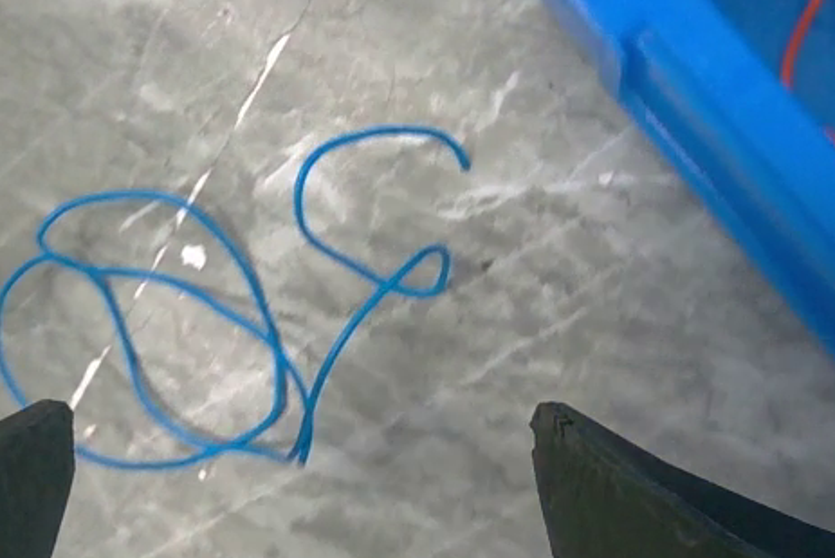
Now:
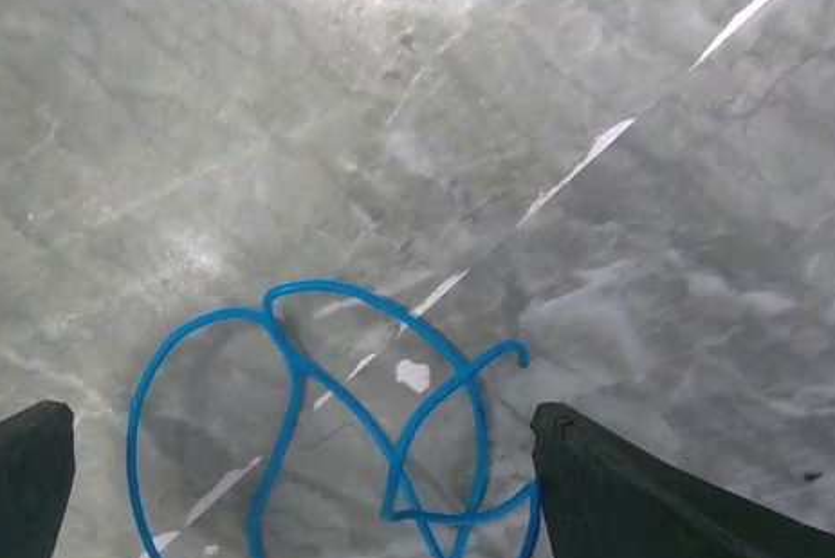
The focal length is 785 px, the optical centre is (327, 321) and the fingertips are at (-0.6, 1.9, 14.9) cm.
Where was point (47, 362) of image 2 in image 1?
out of view
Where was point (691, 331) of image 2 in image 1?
[368, 173]
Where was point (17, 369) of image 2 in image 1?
out of view
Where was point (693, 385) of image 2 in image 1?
[382, 214]
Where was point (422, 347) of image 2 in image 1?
[196, 232]
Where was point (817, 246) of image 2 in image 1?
[434, 88]
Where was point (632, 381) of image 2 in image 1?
[338, 222]
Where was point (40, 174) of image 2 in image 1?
out of view
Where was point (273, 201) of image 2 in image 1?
[78, 154]
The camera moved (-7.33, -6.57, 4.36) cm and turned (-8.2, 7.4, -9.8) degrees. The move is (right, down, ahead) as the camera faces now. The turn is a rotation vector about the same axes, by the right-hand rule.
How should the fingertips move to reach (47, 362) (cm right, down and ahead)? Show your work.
In image 1: out of view, so can't triangulate
Depth by eye ≈ 16.9 cm
Right of the camera = (x − centre x) × depth / focal length = (47 − 327) × 16.9 / 785 = -6.0 cm
Down from the camera = (y − centre y) × depth / focal length = (362 − 321) × 16.9 / 785 = 0.9 cm
From the fingertips = (right, down, depth) − fingertips = (-6.0, 0.9, 16.9) − (-0.6, 1.9, 14.9) = (-5.4, -1.0, 2.0) cm
Between the fingers? no
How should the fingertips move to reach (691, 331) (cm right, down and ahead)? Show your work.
In image 1: (368, 173)
Lens distortion: small
Corrected for the turn = (368, 173) rotated by (8.2, -7.4, 9.8) degrees = (302, 54)
Parallax in x = 302 − 691 = -389 px
Pixels from centre = 302 − 327 = -25 px
Depth = (focal length × move right − pixels from centre × move ahead) / parallax = (785 × (-7.33) − (-25) × 4.36) / (-389) = (-5754.05 − (-109)) / (-389) = -5645.05 / (-389) = 14.5 cm
Right of the camera = (x − centre x) × depth / focal length = (691 − 327) × 14.5 / 785 = 6.7 cm
Down from the camera = (y − centre y) × depth / focal length = (331 − 321) × 14.5 / 785 = 0.2 cm
From the fingertips = (right, down, depth) − fingertips = (6.7, 0.2, 14.5) − (-0.6, 1.9, 14.9) = (7.3, -1.7, -0.4) cm
Between the fingers? no
